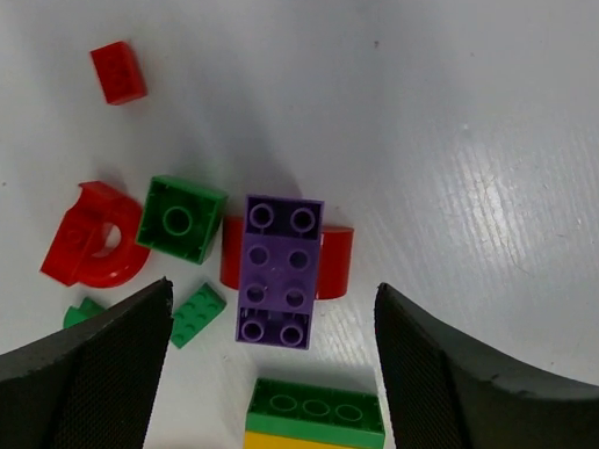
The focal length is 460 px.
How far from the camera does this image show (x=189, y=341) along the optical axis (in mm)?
232

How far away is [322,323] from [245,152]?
92 millimetres

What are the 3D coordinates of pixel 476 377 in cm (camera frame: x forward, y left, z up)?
(7.5, -2.9, -2.5)

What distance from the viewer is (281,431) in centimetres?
20.3

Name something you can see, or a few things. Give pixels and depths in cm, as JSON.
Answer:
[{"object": "green square brick", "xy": [181, 218], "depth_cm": 20.5}, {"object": "stacked block", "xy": [312, 444], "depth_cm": 20.4}, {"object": "purple brick", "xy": [280, 270], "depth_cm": 18.2}]

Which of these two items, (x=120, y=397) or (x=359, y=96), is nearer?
(x=120, y=397)

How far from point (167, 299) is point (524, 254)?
16.5 centimetres

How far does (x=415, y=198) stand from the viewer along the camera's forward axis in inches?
8.44

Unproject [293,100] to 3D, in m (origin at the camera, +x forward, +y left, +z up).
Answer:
(0.209, 0.003, 0.057)

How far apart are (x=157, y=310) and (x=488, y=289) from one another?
0.159 metres

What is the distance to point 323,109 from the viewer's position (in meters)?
0.210

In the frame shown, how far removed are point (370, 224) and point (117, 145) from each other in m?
0.127

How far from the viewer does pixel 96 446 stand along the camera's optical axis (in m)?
0.092

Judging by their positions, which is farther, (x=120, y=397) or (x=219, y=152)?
(x=219, y=152)

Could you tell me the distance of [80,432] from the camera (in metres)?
0.085

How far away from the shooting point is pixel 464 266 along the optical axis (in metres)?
0.218

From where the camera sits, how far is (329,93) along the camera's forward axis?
0.683ft
